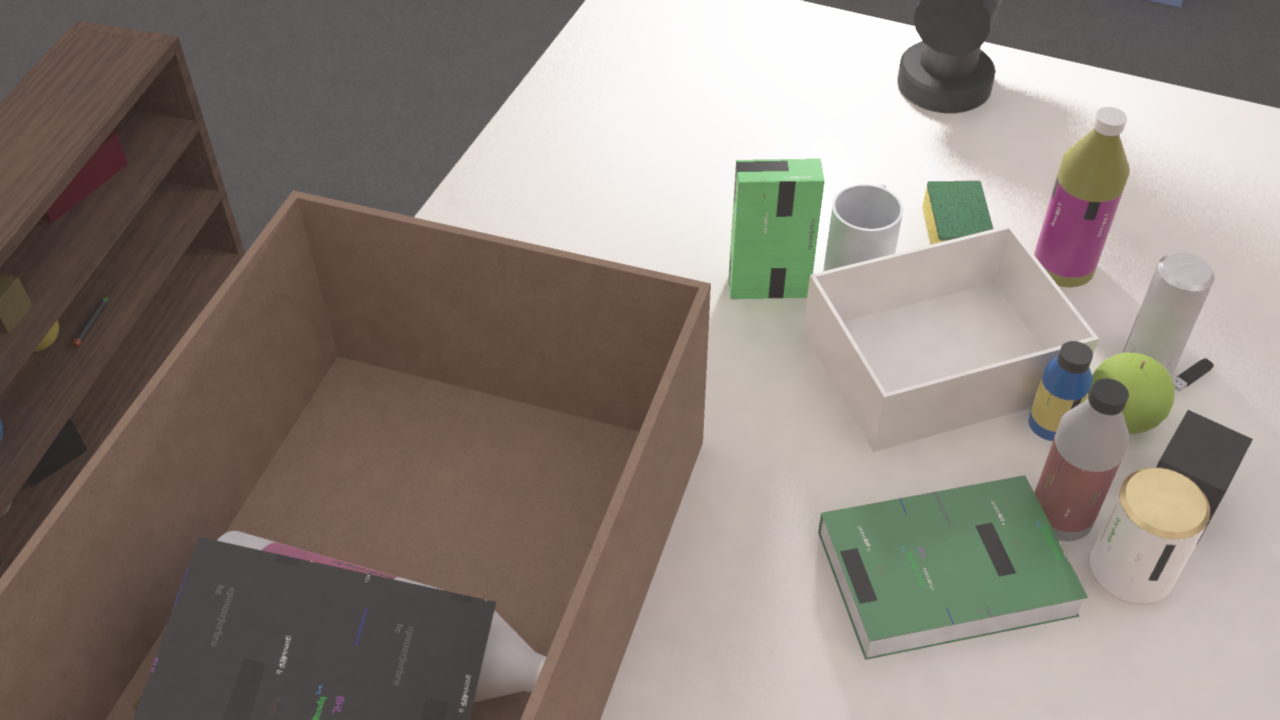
The actual distance between the can at (1170, 308) and the spot at (881, 317) is close to 0.3 m.
The vector from the plug at (1192, 374) to the bottle at (1061, 388) has a length of 0.2 m.
The distance between the lens and the sponge at (955, 210) is 1.5 m.
The photo places the bottle at (1061, 388) at a depth of 1.2 m.
distance from the spot at (435, 597) to the sponge at (955, 210) is roughly 0.7 m
The camera's distance to the spot at (435, 597) comes out to 1.1 m.
The camera depth at the spot at (109, 430) is 1.9 m.
Seen from the camera, the plug at (1192, 374) lies at a depth of 1.3 m.
